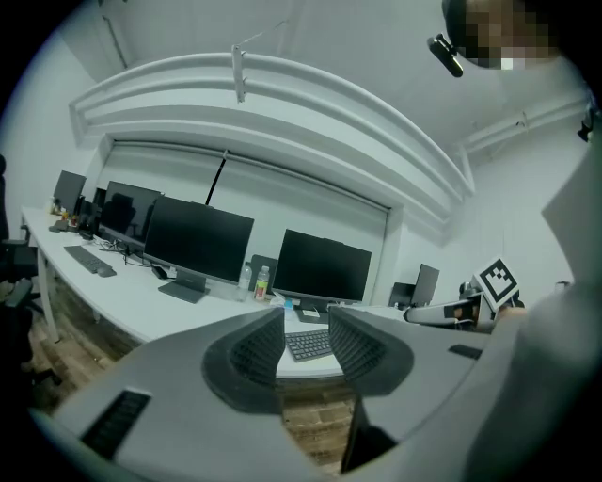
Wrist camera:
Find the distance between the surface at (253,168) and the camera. Approx. 113.7 cm
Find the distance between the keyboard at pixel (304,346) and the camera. Approx. 42.5 cm
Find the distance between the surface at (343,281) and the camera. Approx. 76.4 cm
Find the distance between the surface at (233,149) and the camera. Approx. 101.8 cm
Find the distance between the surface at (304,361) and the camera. Approx. 36.7 cm
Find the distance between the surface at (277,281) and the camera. Approx. 67.6 cm
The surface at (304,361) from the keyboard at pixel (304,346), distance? Approx. 5.9 cm
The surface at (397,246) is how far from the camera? Approx. 126.4 cm
